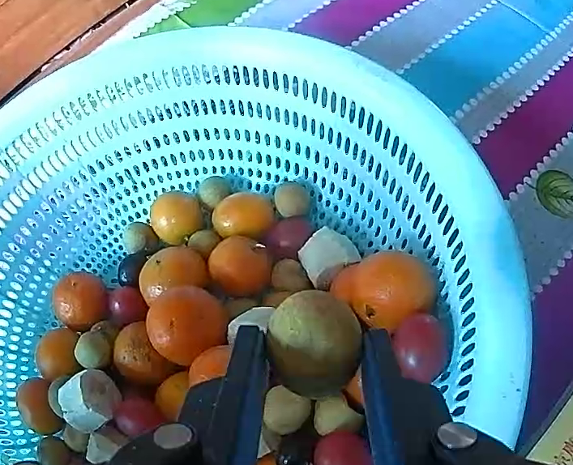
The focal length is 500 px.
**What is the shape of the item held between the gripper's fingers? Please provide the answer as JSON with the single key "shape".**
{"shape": "round"}

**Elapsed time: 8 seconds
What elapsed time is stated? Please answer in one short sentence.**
The stated elapsed time is 8 seconds.

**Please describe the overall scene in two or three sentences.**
A light blue perforated plastic basket holds a mixture of round orange, red, brown and dark items, along with some pale, angular pieces. A dark two-fingered gripper holds a round greenish-brown item above them. The basket rests on a colourful patterned cloth, and a brown surface is visible in the upper left corner.

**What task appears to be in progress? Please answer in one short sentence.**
A gripper appears to be picking up or placing a round item at a basket.

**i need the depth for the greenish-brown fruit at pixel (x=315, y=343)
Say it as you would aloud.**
four inches

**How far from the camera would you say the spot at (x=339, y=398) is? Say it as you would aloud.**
nine inches

